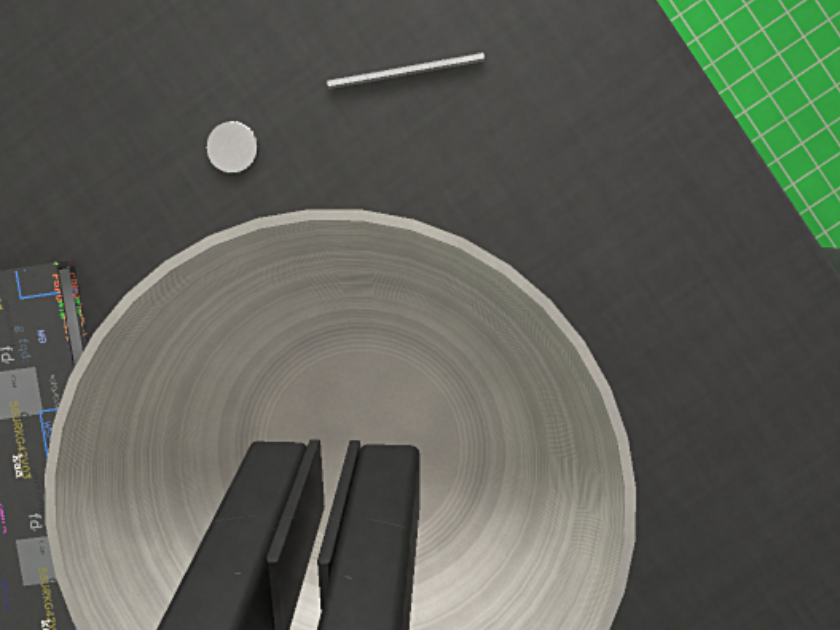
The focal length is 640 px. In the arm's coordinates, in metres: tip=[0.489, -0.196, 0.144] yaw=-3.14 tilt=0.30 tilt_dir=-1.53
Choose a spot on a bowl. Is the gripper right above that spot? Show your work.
Bowl: at (337, 374)
Going straight down, the gripper lands at: (388, 376)
Error right in the image: about -0.019 m
Error up in the image: about 0.001 m
Image right, in the arm's axes = (cos(yaw), sin(yaw)) = (cos(-3.14), sin(-3.14)) = (-1.000, -0.002)
Image up, in the arm's axes = (-sin(yaw), cos(yaw)) = (0.002, -1.000)
Move = error right * image right + error up * image up = -0.019 * (-1.000, -0.002) + 0.001 * (0.002, -1.000) = (0.019, -0.001) m
Target = tip + move = (0.489, -0.196) + (0.019, -0.001) = (0.508, -0.197) m
Length of the move = sqrt(0.019^2 + (-0.001)^2) = 0.019 m
Lined up (within 0.02 m)? 0.019 < 0.02, so yes
